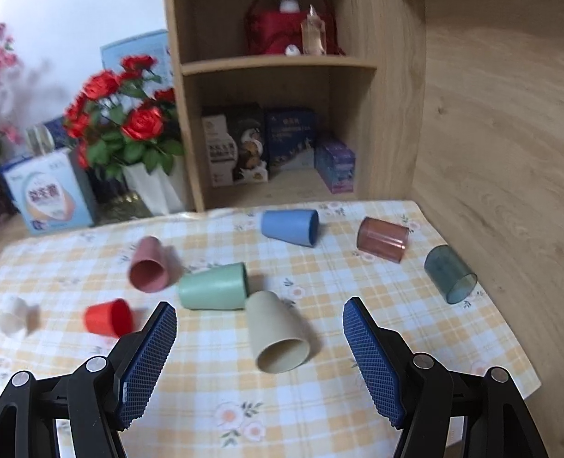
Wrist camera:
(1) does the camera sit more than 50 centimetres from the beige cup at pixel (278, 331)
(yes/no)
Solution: no
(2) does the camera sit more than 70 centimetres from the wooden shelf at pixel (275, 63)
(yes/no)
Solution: no
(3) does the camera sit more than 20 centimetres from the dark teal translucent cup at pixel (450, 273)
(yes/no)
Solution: yes
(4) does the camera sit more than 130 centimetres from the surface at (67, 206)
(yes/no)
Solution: no
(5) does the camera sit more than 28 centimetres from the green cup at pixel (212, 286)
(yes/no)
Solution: yes
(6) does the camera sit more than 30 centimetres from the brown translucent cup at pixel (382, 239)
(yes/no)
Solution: yes
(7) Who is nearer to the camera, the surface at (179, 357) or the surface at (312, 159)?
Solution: surface at (179, 357)
